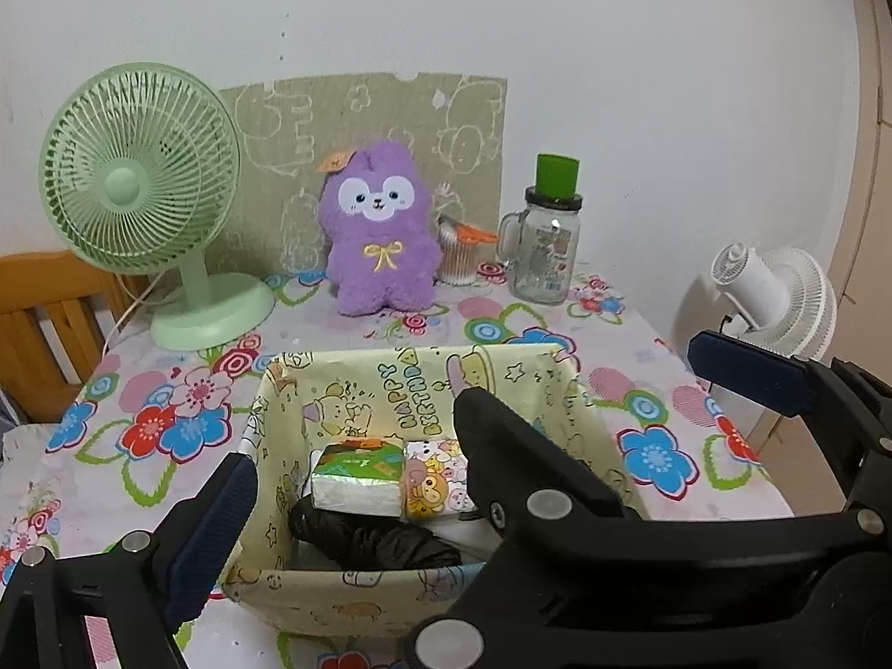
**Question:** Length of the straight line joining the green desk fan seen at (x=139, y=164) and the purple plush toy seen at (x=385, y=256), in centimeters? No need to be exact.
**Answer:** Approximately 28 cm

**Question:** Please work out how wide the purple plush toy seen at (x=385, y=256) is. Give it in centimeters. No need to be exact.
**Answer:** Approximately 12 cm

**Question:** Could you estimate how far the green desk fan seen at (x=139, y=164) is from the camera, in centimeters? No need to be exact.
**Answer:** Approximately 27 cm

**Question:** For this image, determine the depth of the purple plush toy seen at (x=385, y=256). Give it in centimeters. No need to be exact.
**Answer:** Approximately 45 cm

